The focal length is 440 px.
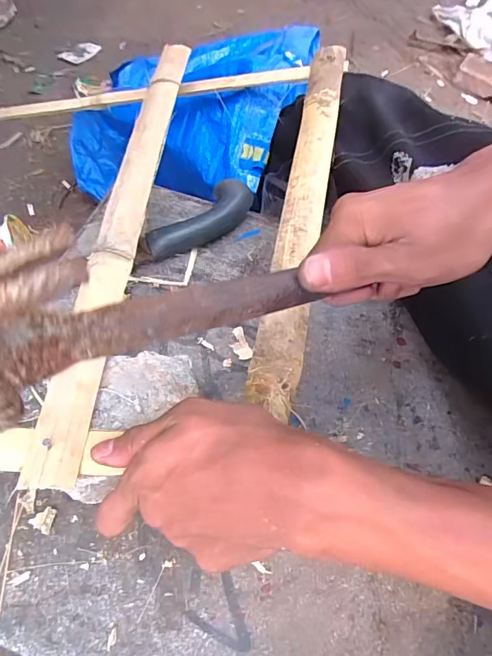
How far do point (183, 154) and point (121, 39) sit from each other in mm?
690

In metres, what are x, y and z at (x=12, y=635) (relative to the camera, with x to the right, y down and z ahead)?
(-0.160, 0.210, 0.280)

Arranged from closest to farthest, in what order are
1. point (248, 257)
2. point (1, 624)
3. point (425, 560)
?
point (425, 560), point (1, 624), point (248, 257)

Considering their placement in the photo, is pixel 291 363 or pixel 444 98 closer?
pixel 291 363

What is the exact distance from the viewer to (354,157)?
18.13 inches

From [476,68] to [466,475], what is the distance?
1.148 meters

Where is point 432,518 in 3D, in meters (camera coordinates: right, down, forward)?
(0.079, 0.081, 0.183)

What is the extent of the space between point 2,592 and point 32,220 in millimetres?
703

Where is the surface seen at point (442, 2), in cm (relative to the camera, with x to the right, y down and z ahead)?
(53.1, -87.5, 127.1)

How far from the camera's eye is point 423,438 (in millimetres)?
381

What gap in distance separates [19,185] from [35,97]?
268 millimetres

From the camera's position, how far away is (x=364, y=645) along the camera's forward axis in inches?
11.60

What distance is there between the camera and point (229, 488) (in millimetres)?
212

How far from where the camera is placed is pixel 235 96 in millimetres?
583

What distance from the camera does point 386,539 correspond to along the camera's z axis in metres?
0.187

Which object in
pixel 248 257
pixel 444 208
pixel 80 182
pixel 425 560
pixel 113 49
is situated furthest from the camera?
pixel 113 49

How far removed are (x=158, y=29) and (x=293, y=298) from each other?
47.88 inches

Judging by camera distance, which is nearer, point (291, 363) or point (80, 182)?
point (291, 363)

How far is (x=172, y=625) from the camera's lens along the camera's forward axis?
29.0 centimetres

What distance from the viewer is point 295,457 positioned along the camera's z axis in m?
0.203

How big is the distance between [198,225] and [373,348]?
21.3 centimetres

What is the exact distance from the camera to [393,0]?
50.44 inches

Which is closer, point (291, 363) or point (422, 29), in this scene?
point (291, 363)
